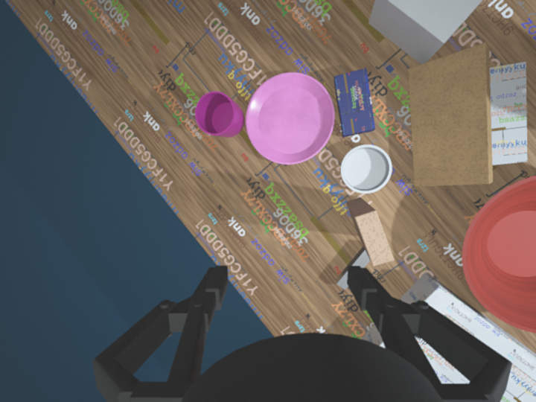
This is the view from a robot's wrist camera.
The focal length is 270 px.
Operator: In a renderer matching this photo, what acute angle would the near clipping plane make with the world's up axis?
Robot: 76 degrees.
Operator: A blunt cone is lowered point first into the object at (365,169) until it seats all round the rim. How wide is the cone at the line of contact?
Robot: 6.7 cm.
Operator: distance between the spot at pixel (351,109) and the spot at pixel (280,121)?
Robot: 11.4 cm.
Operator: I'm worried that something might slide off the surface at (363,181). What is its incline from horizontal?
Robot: 0 degrees.
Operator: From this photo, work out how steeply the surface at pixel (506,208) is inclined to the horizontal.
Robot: 44 degrees.
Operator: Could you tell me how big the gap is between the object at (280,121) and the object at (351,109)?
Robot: 0.7 cm.
